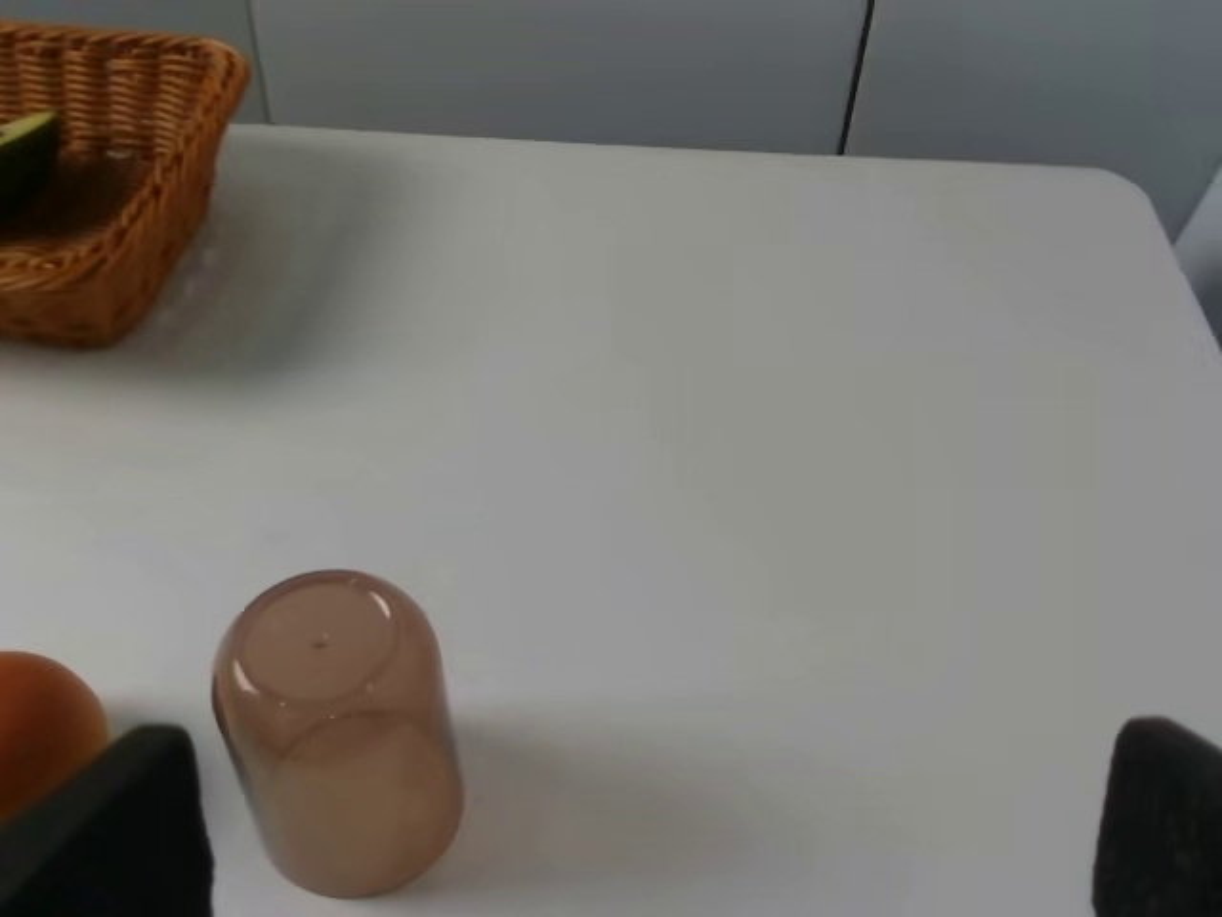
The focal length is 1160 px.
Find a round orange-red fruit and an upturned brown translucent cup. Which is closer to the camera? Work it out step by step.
Round orange-red fruit: at (35, 717), depth: about 36.1 cm
Upturned brown translucent cup: at (340, 730), depth: about 30.7 cm
Depths: 30.7 < 36.1
Closer to the camera: upturned brown translucent cup
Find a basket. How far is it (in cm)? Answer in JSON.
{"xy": [115, 172], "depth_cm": 61.6}
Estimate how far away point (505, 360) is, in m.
0.547
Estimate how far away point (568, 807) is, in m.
0.394
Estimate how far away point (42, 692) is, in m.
0.369
